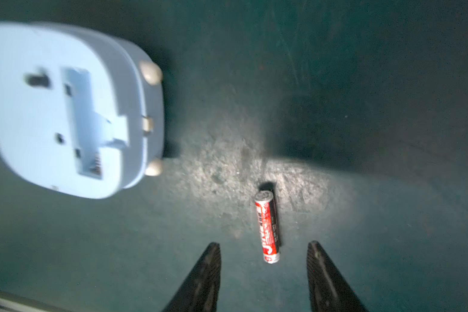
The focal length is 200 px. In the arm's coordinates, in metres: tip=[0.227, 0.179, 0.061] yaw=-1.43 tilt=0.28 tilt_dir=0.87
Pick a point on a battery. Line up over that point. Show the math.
Battery: pixel (266, 227)
Spot straight below the gripper: (271, 202)
Gap right in the image ≈ -0.002 m
Gap up in the image ≈ -0.017 m
Image right, in the arm's axes = (cos(yaw), sin(yaw)) = (cos(-1.43), sin(-1.43)) = (0.140, -0.990)
Image up, in the arm's axes = (-sin(yaw), cos(yaw)) = (0.990, 0.140)
Move = gap right × image right + gap up × image up = -0.002 × (0.140, -0.990) + (-0.017) × (0.990, 0.140) = (-0.017, 0.000) m
Goal = tip + move = (0.227, 0.179) + (-0.017, 0.000) = (0.210, 0.179) m
Length of the move = √((-0.017)² + 0.000²) = 0.017 m
Already lined up (within 0.02 m)? 0.017 < 0.02, so yes
